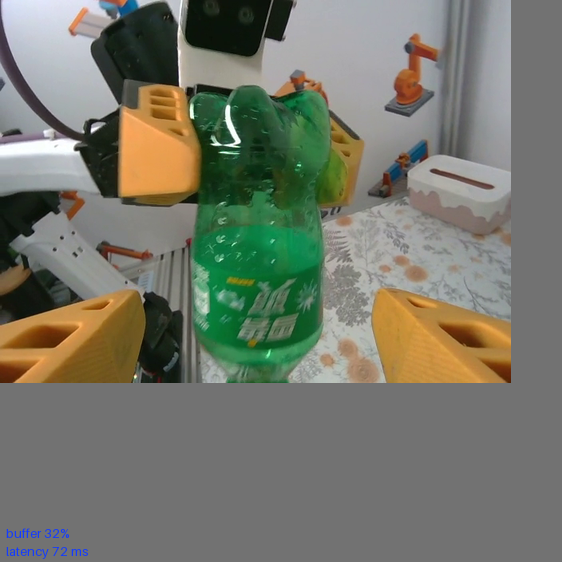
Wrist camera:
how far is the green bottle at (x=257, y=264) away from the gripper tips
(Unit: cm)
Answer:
2.4 cm
